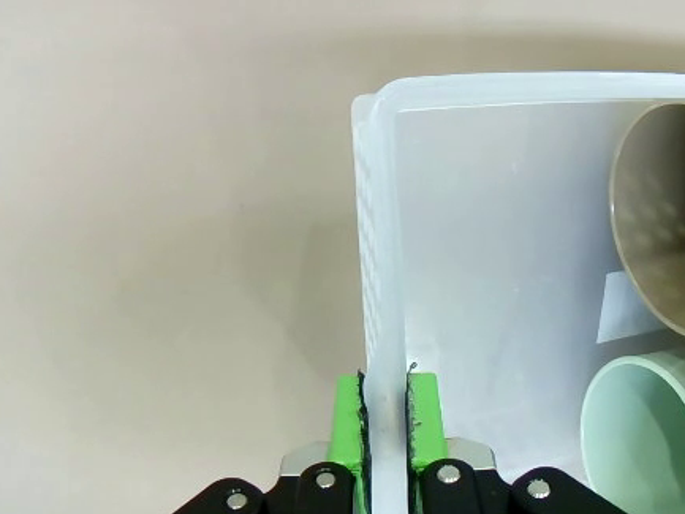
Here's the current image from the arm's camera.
Figure out the depth difference between the mint cup @ <641, 435> and the closer basket @ <378, 239>
(A) 11 cm
(B) 7 cm
(C) 17 cm
(D) 5 cm
B
What's the range from the camera to the spot at pixel <206, 269>?
(A) 18 cm
(B) 63 cm
(C) 27 cm
(D) 41 cm
C
Verify: the spot at pixel <415, 5> has smaller depth from the camera than the spot at pixel <231, 489>.
(A) No
(B) Yes
A
From the viewpoint of this shot, is the spot at pixel <244, 0> under 50 cm away?
(A) No
(B) Yes
B
Distance between the spot at pixel <231, 489> and the spot at pixel <306, 258> please
(A) 11 cm
(B) 26 cm
(C) 7 cm
(D) 17 cm
D
